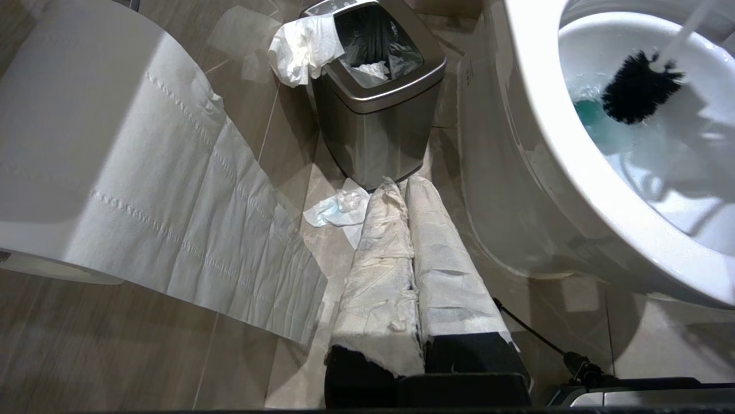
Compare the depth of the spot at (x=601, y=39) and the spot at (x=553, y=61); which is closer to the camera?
The spot at (x=553, y=61)
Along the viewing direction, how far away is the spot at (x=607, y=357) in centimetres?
About 67.5 centimetres
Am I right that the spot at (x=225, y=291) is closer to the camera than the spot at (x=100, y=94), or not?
No
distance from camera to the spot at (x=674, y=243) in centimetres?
About 32.3 centimetres
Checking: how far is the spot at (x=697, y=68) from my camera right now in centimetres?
About 52.2 centimetres
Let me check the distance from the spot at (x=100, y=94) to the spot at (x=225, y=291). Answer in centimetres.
About 13.6 centimetres
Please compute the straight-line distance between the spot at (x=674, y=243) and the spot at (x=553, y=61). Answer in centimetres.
About 22.0 centimetres
